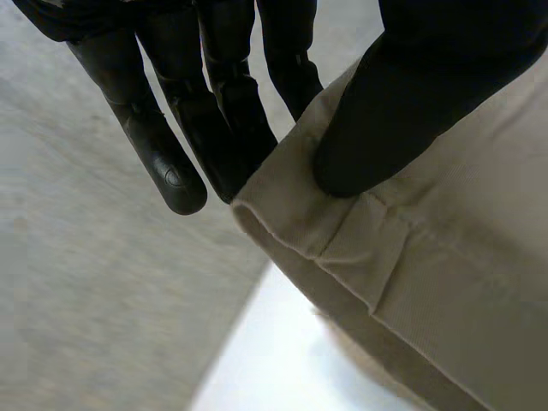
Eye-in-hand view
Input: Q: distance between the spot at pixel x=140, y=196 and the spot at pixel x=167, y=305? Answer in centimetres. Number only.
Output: 20.3
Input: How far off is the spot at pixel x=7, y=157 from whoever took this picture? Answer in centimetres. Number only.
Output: 53.2
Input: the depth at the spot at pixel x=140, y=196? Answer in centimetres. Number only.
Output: 61.0
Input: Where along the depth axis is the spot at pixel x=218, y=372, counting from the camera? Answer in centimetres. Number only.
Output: 58.4
